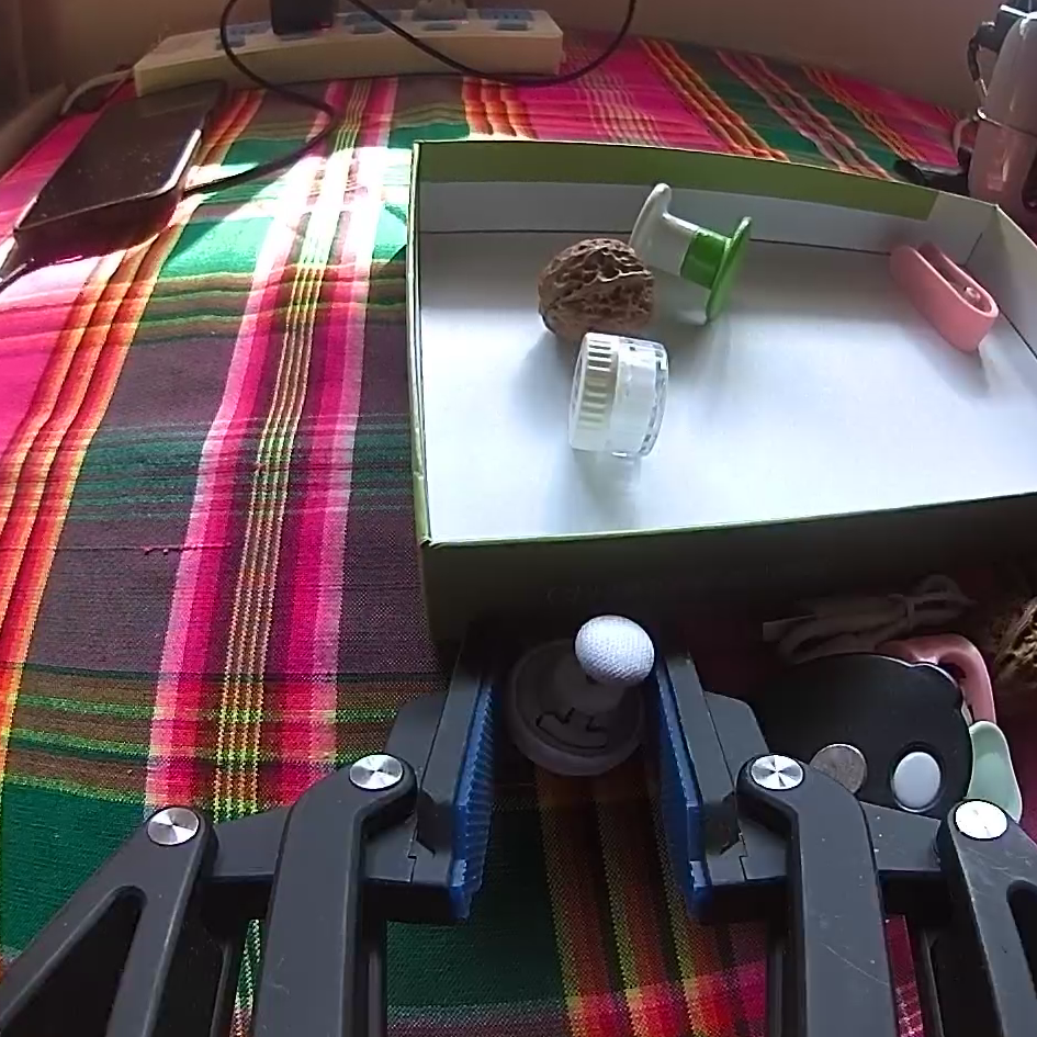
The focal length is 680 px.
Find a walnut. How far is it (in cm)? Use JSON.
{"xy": [597, 289], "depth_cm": 16.7}
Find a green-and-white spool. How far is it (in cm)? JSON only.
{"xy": [696, 254], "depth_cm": 18.6}
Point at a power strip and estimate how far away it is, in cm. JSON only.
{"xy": [353, 51], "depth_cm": 30.9}
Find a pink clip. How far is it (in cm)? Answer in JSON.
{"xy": [946, 294], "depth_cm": 21.3}
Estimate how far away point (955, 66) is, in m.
0.461
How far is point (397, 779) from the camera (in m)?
0.075
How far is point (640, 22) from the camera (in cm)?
43.1
